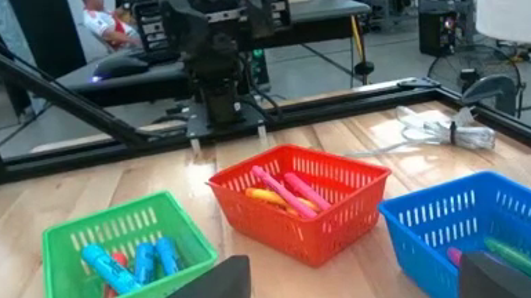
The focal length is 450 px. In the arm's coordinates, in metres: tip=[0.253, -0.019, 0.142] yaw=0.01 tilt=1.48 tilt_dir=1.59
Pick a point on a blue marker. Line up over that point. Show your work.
Blue marker: pixel (115, 273)
Spot straight below the gripper: below the picture
Gap right in the picture ≈ -0.188 m
Gap up in the picture ≈ 0.206 m
Picture right, in the arm's axes = (cos(yaw), sin(yaw)) = (cos(0.01), sin(0.01)) = (1.000, 0.010)
Picture up, in the arm's axes = (-sin(yaw), cos(yaw)) = (-0.010, 1.000)
Move = gap right * picture right + gap up * picture up = -0.188 * (1.000, 0.010) + 0.206 * (-0.010, 1.000) = (-0.190, 0.204) m
New position = tip + move = (0.253, -0.019) + (-0.190, 0.204) = (0.063, 0.185) m
Distance to move = sqrt((-0.190)^2 + 0.204^2) = 0.279 m
Lined up to begin with (within 0.02 m)? 0.279 >= 0.02, so no
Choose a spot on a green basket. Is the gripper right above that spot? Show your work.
Green basket: pixel (151, 218)
Spot straight below the gripper: below the picture
Gap right in the picture ≈ -0.184 m
Gap up in the picture ≈ 0.286 m
Picture right, in the arm's axes = (cos(yaw), sin(yaw)) = (cos(0.01), sin(0.01)) = (1.000, 0.010)
Picture up, in the arm's axes = (-sin(yaw), cos(yaw)) = (-0.010, 1.000)
Move = gap right * picture right + gap up * picture up = -0.184 * (1.000, 0.010) + 0.286 * (-0.010, 1.000) = (-0.187, 0.284) m
New position = tip + move = (0.253, -0.019) + (-0.187, 0.284) = (0.066, 0.265) m
Distance to move = sqrt((-0.187)^2 + 0.284^2) = 0.340 m
Lined up (within 0.02 m)? 0.340 >= 0.02, so no
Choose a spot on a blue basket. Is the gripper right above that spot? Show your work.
Blue basket: pixel (476, 207)
Spot straight below the gripper: below the picture
Gap right in the picture ≈ 0.116 m
Gap up in the picture ≈ 0.254 m
Picture right, in the arm's axes = (cos(yaw), sin(yaw)) = (cos(0.01), sin(0.01)) = (1.000, 0.010)
Picture up, in the arm's axes = (-sin(yaw), cos(yaw)) = (-0.010, 1.000)
Move = gap right * picture right + gap up * picture up = 0.116 * (1.000, 0.010) + 0.254 * (-0.010, 1.000) = (0.113, 0.255) m
New position = tip + move = (0.253, -0.019) + (0.113, 0.255) = (0.366, 0.236) m
Distance to move = sqrt(0.113^2 + 0.255^2) = 0.279 m
Lined up (within 0.02 m)? 0.279 >= 0.02, so no
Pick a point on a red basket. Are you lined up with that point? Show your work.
Red basket: pixel (348, 180)
Spot straight below the gripper: below the picture
Gap right in the picture ≈ 0.008 m
Gap up in the picture ≈ 0.324 m
Picture right, in the arm's axes = (cos(yaw), sin(yaw)) = (cos(0.01), sin(0.01)) = (1.000, 0.010)
Picture up, in the arm's axes = (-sin(yaw), cos(yaw)) = (-0.010, 1.000)
Move = gap right * picture right + gap up * picture up = 0.008 * (1.000, 0.010) + 0.324 * (-0.010, 1.000) = (0.005, 0.324) m
New position = tip + move = (0.253, -0.019) + (0.005, 0.324) = (0.258, 0.305) m
Distance to move = sqrt(0.005^2 + 0.324^2) = 0.324 m
Lined up (within 0.02 m)? 0.324 >= 0.02, so no
